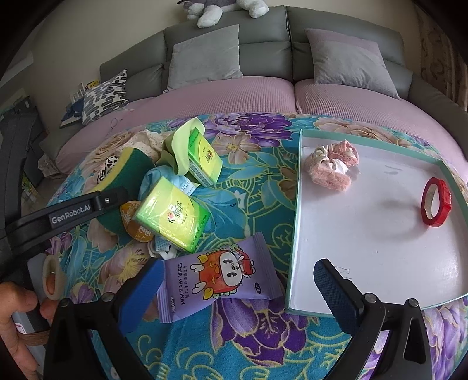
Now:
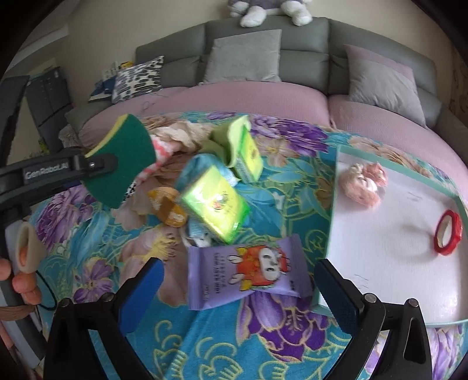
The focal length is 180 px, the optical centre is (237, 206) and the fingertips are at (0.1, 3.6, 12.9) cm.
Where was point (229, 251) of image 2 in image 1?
[192, 260]
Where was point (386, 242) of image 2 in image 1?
[364, 223]
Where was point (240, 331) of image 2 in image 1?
[214, 339]
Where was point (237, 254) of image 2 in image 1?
[198, 262]
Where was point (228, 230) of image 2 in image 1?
[188, 239]
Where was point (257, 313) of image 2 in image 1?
[228, 320]
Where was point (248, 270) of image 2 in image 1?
[209, 277]
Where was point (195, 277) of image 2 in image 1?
[163, 290]
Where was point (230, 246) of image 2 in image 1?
[193, 255]
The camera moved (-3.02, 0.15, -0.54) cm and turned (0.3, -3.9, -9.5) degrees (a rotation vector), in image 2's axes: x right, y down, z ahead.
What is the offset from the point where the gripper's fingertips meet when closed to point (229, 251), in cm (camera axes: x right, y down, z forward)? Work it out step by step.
In image 1: (192, 260)
Lens distortion: too large to triangulate
Estimated depth ≈ 15.6 cm
Right of the camera = (x - centre x) * depth / focal length = (229 - 237) * 15.6 / 180 = -0.7 cm
Down from the camera = (y - centre y) * depth / focal length = (251 - 206) * 15.6 / 180 = 3.9 cm
From the fingertips = (right, down, depth) - fingertips = (-0.7, 3.9, 15.6) - (0.1, 3.6, 12.9) = (-0.8, 0.3, 2.7) cm
If I closed now, would that point be between the fingertips? no
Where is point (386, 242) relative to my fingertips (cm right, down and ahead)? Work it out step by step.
In image 1: (364, 223)
Lens distortion: too large to triangulate
Estimated depth ≈ 14.8 cm
Right of the camera ≈ 16.8 cm
Down from the camera ≈ 4.0 cm
From the fingertips = (right, down, depth) - fingertips = (16.8, 4.0, 14.8) - (0.1, 3.6, 12.9) = (16.7, 0.4, 1.9) cm
If I closed now, would that point be between the fingertips? no
